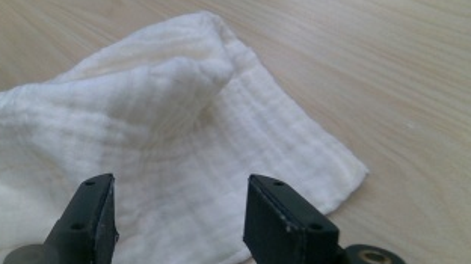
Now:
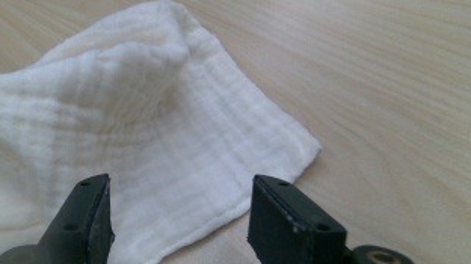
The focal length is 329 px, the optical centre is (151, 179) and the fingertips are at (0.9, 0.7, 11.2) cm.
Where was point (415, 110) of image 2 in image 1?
[467, 134]
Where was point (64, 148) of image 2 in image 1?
[110, 165]
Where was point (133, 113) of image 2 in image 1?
[174, 129]
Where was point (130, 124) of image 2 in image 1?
[169, 139]
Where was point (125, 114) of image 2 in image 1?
[168, 130]
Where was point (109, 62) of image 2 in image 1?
[162, 78]
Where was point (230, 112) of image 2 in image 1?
[268, 129]
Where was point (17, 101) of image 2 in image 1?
[65, 114]
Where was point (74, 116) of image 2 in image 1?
[123, 132]
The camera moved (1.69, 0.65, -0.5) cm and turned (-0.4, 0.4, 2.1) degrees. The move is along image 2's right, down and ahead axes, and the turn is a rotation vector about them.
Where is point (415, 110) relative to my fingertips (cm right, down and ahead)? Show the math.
In image 1: (467, 134)
Lens distortion: small
With the camera's turn undone = (467, 134) rotated by (0.4, -0.4, -2.1) degrees = (461, 121)
Disparity in x = 461 - 415 = 46 px
Pixels from centre = 461 - 151 = 310 px
Depth = (focal length * move right - pixels from centre * move ahead) / disparity = (329 * 1.69 - 310 * (-0.5)) / 46 = (556.01 - (-155)) / 46 = 711.01 / 46 = 15.5 cm
Right of the camera ≈ 12.6 cm
Down from the camera ≈ -3.2 cm
From the fingertips = (right, down, depth) - fingertips = (12.6, -3.2, 15.5) - (0.9, 0.7, 11.2) = (11.7, -3.9, 4.3) cm
Is that point where the fingertips would close? no
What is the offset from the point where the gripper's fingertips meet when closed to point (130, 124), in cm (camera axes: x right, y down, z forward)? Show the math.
In image 1: (169, 139)
Lens distortion: small
With the camera's turn undone = (169, 139) rotated by (0.4, -0.4, -2.1) degrees = (165, 136)
Disparity in x = 165 - 130 = 35 px
Pixels from centre = 165 - 151 = 14 px
Depth = (focal length * move right - pixels from centre * move ahead) / disparity = (329 * 1.69 - 14 * (-0.5)) / 35 = (556.01 - (-7)) / 35 = 563.01 / 35 = 16.1 cm
Right of the camera = (x - centre x) * depth / focal length = (130 - 151) * 16.1 / 329 = -1.0 cm
Down from the camera = (y - centre y) * depth / focal length = (124 - 179) * 16.1 / 329 = -2.7 cm
From the fingertips = (right, down, depth) - fingertips = (-1.0, -2.7, 16.1) - (0.9, 0.7, 11.2) = (-1.9, -3.4, 4.9) cm
Is that point where the fingertips would close? no
